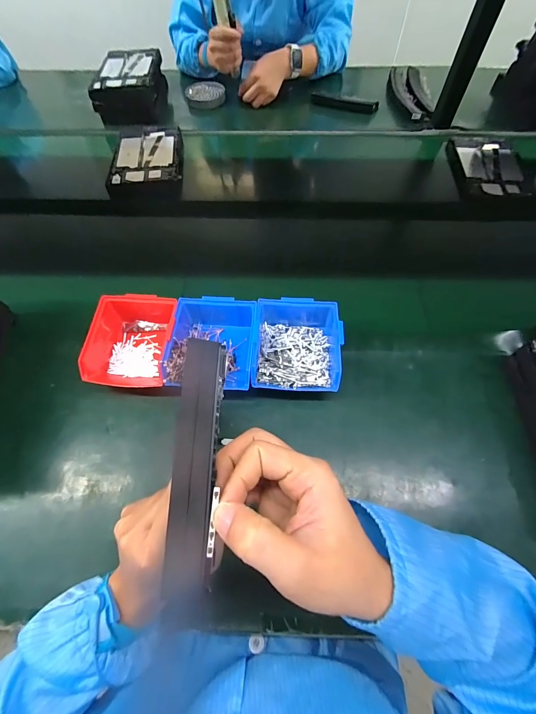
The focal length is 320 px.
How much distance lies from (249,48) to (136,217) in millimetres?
711

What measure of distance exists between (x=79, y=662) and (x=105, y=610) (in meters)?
0.038

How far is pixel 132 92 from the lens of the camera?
811mm

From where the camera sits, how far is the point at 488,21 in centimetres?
68.1

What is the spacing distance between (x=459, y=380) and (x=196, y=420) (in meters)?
0.438

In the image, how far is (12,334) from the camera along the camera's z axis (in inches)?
20.40

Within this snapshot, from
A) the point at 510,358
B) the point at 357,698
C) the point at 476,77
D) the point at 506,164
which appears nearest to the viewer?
the point at 357,698

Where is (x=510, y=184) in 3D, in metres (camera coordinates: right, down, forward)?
(0.544, -0.388, 0.711)

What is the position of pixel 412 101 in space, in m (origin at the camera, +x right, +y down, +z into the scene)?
(0.406, -0.721, 0.891)

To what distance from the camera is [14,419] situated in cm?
46.2

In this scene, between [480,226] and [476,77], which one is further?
[476,77]

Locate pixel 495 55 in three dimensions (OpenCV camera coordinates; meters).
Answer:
(0.696, -0.925, 0.971)

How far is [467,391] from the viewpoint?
1.548 ft

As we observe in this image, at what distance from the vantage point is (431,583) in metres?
0.216

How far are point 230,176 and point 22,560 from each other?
3.703 ft

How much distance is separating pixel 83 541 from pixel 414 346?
537mm

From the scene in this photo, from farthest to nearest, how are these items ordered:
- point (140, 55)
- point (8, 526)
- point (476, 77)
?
point (476, 77) → point (140, 55) → point (8, 526)

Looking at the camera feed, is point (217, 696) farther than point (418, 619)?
Yes

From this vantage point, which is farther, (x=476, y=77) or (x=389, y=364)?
(x=476, y=77)

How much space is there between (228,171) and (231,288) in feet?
2.056

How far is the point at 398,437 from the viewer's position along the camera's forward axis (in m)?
0.438

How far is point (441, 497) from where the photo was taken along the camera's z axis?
1.317 feet

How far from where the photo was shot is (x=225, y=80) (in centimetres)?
90.7
